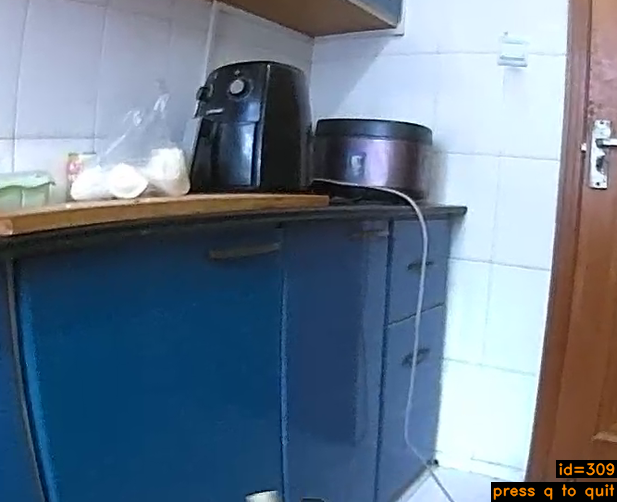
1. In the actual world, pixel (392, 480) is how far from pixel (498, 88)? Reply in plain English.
The distance is about 1.10 m.
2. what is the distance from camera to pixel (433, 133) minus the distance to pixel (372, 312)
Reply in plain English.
0.39 m, approximately.
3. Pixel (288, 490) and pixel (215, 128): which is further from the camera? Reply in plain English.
Pixel (215, 128) lies farther out.
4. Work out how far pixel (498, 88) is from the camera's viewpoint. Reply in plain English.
The camera is 1.48 m from pixel (498, 88).
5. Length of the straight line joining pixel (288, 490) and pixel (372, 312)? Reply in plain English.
Roughly 0.41 m.
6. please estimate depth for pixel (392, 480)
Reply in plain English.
I'd estimate 1.37 m.
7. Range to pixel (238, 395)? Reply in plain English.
0.85 m, roughly.
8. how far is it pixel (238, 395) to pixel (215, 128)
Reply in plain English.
That's roughly 0.55 m.
